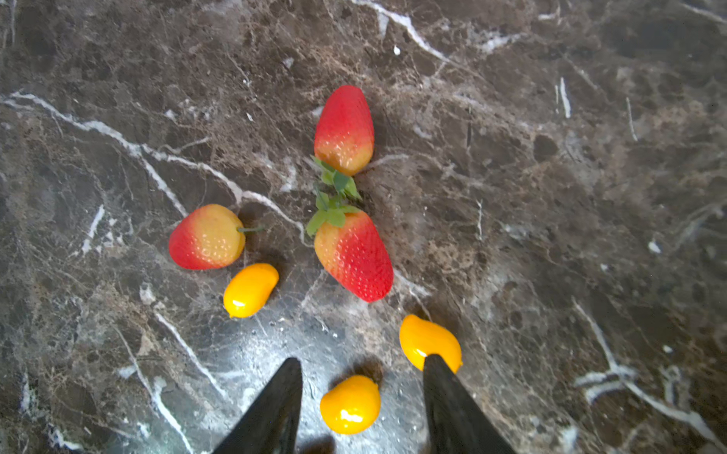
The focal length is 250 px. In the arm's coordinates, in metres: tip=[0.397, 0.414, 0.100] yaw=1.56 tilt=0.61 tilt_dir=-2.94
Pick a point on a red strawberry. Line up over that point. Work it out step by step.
Red strawberry: pixel (208, 237)
Where the gripper would land: (377, 318)
Gap right in the picture ≈ -0.106 m
Gap up in the picture ≈ 0.052 m
Picture right, in the arm's axes = (cos(yaw), sin(yaw)) = (cos(1.56), sin(1.56)) = (0.011, 1.000)
Picture up, in the arm's axes = (-sin(yaw), cos(yaw)) = (-1.000, 0.011)
Move = gap right × picture right + gap up × picture up = -0.106 × (0.011, 1.000) + 0.052 × (-1.000, 0.011) = (-0.053, -0.105) m
Goal = tip + move = (0.397, 0.414) + (-0.053, -0.105) = (0.344, 0.309) m
Length of the move = √((-0.053)² + (-0.105)²) = 0.118 m
Already lined up (within 0.02 m)? 0.118 ≥ 0.02, so no
